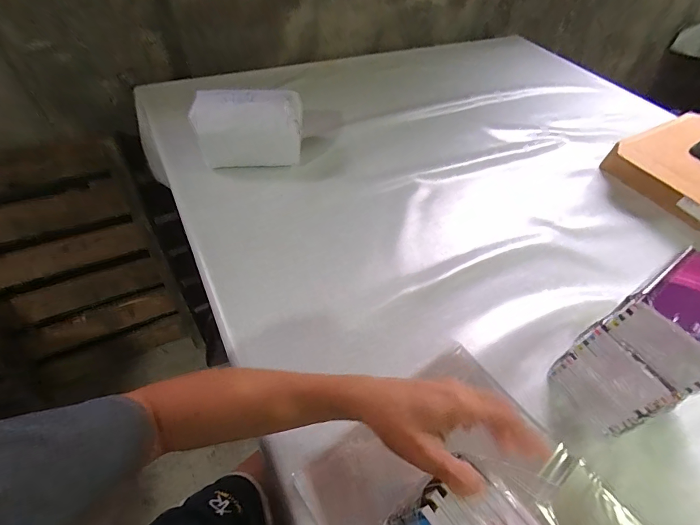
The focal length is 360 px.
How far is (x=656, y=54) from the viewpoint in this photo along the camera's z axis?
175.6 centimetres

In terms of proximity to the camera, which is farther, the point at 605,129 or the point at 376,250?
the point at 605,129

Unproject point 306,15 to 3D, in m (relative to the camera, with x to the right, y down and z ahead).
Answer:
(-0.116, -0.656, 0.955)

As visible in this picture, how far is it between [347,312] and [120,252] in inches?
34.08

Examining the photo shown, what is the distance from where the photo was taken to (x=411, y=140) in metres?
0.756

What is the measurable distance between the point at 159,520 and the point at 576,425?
1.845 ft

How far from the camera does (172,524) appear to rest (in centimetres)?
49.5

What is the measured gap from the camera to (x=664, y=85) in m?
1.842

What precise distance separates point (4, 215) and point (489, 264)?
3.667 ft

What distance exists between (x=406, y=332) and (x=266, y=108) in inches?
16.74

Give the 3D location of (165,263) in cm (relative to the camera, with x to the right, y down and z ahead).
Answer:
(-57.2, 0.4, 111.4)

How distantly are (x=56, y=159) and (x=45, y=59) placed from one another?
0.234 metres

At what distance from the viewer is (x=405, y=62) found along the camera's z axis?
3.144 ft

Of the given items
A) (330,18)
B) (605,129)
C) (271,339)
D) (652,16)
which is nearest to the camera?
(271,339)

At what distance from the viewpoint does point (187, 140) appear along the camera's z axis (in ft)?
1.969

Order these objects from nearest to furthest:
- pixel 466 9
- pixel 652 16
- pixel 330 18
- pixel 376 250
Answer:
pixel 376 250
pixel 330 18
pixel 466 9
pixel 652 16

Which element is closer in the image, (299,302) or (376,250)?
(299,302)

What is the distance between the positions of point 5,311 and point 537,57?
1.701 m

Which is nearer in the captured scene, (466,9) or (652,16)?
(466,9)

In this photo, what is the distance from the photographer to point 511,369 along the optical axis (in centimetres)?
46.6

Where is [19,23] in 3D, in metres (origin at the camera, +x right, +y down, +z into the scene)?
(-0.619, -0.448, 0.675)

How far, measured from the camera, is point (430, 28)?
1.118m

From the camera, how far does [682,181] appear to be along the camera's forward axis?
65.7 centimetres
